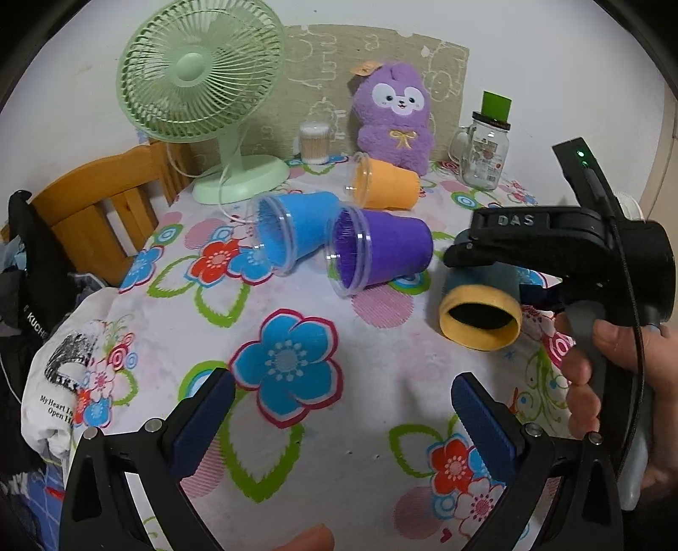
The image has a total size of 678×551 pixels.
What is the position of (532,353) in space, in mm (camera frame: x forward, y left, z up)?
(186, -174, -53)

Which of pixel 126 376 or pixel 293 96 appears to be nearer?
pixel 126 376

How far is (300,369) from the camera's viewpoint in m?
0.183

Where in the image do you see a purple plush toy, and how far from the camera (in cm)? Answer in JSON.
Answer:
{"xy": [393, 114], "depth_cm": 34.2}

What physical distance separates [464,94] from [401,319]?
51.1 centimetres

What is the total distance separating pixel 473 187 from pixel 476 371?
1.210 feet

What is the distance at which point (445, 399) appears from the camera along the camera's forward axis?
166mm

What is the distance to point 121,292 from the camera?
0.228m

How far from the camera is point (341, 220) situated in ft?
0.731

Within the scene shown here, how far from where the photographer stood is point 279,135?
0.429 metres

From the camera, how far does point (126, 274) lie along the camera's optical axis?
55.9cm

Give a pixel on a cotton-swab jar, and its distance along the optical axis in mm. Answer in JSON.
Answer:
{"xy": [315, 141], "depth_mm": 410}

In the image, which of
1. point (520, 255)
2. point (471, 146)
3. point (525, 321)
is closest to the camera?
point (520, 255)

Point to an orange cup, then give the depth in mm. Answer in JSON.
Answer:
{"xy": [385, 182], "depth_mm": 281}

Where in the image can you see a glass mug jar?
[485,148]

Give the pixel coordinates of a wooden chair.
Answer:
(104,194)

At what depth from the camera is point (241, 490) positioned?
12.2 cm

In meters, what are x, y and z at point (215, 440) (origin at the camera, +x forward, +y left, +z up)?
(0.143, 0.086, -0.099)

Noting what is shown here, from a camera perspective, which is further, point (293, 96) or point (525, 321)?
point (293, 96)

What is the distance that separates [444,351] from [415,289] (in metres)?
0.068

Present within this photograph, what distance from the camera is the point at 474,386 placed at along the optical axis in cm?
9.2

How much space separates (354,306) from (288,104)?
0.415 m

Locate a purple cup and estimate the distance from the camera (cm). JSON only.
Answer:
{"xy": [376, 254], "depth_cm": 18.7}
